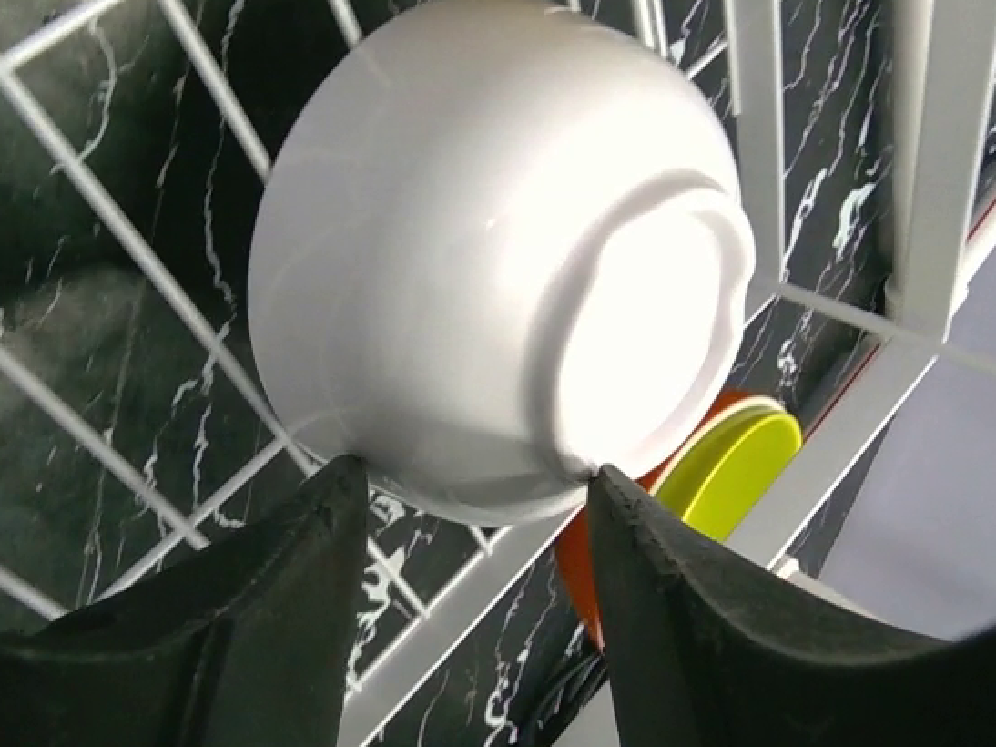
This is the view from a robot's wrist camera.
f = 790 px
Give me the depth of the white bowl located at (503, 250).
Answer: About 5 inches.
